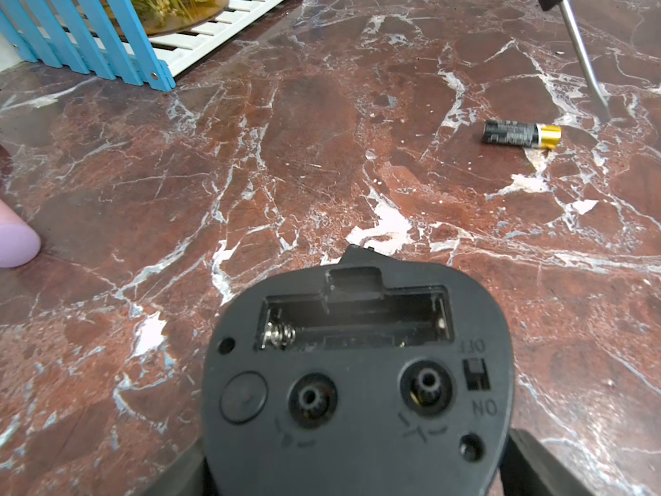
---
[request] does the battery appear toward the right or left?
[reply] Right.
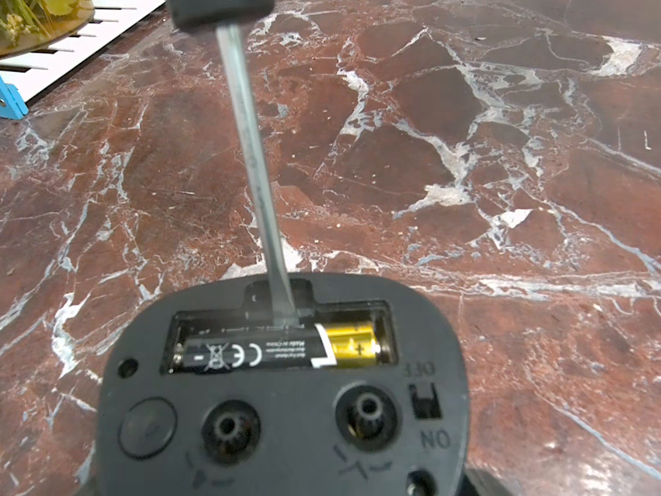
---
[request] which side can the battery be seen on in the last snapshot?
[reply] Left.
